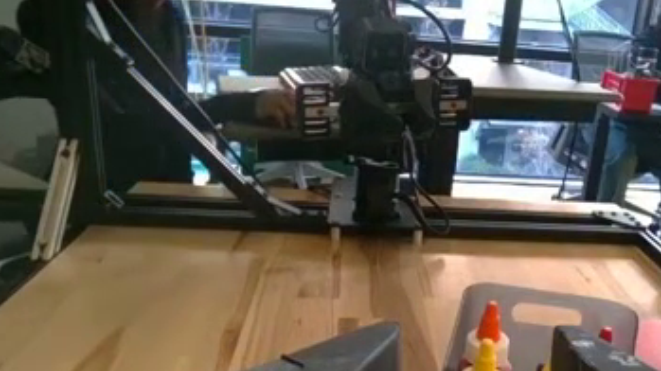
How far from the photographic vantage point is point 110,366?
51.9cm

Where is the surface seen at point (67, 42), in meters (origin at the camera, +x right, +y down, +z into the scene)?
(-0.287, -0.155, 0.750)

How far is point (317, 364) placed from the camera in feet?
0.274

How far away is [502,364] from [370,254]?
394 millimetres

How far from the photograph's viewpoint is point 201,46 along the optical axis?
357.6 centimetres

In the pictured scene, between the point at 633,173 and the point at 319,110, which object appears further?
the point at 633,173

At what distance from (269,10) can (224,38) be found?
12.88 inches

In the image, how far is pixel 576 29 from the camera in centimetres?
338.5

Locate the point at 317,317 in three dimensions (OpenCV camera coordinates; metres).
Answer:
(-0.012, 0.129, 0.602)

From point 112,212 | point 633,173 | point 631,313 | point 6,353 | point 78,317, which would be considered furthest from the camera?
point 633,173

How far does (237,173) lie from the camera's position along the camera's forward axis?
806 millimetres

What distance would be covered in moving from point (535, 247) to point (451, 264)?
140 millimetres

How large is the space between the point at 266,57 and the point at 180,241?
271.9 centimetres

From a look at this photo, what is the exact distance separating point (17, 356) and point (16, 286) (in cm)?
13.6

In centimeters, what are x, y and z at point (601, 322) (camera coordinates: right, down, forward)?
(21.6, 10.9, 46.0)

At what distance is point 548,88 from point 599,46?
2.403 m

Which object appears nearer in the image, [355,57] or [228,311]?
[228,311]

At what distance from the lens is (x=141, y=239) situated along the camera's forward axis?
0.781 metres

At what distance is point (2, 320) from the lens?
590 mm

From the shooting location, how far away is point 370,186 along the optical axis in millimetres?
795

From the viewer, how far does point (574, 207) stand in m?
0.905

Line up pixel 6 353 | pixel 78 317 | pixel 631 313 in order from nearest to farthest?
1. pixel 631 313
2. pixel 6 353
3. pixel 78 317

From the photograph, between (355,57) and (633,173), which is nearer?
(355,57)
